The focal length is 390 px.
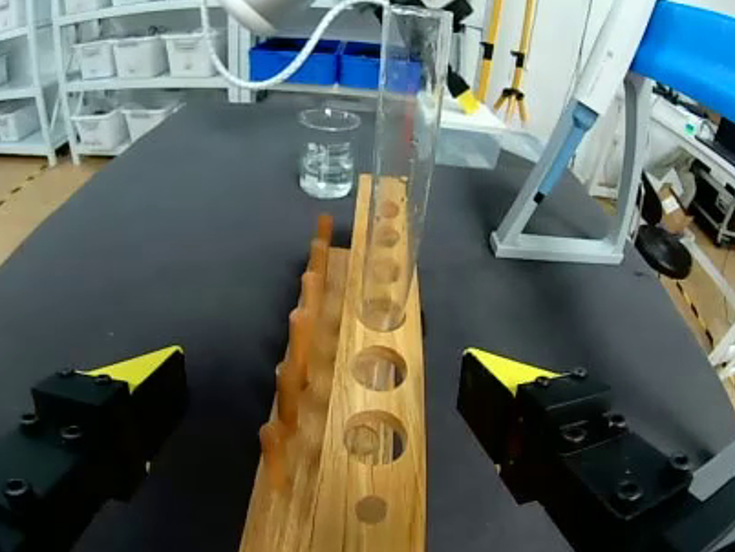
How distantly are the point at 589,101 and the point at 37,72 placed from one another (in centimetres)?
265.2

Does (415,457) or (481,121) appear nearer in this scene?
(415,457)

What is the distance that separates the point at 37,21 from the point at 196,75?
1.290 meters

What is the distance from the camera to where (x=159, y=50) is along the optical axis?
1533 millimetres

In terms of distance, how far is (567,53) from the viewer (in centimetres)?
193.4

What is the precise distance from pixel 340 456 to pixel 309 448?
0.078 metres

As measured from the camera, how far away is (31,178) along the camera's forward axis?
5.618 feet

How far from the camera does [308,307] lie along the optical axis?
0.831 feet

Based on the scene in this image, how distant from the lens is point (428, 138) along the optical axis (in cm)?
11.3

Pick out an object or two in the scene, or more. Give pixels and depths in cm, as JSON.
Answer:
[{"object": "pipette", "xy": [609, 39], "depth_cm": 19.7}, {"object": "wooden rack", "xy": [346, 477], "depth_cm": 11.3}, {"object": "test tube", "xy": [401, 158], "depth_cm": 11.7}]

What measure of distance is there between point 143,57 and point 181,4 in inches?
14.15

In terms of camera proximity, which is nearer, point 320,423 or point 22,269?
point 320,423

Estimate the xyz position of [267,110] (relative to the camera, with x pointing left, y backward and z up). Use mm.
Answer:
(174, -620, 290)

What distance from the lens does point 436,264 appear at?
0.342 m

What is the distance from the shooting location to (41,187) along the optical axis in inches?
64.70

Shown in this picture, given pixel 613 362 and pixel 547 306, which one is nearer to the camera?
pixel 613 362

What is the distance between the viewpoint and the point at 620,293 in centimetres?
33.2

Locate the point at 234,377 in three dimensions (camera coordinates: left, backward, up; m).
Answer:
(0.082, -0.230, -0.067)
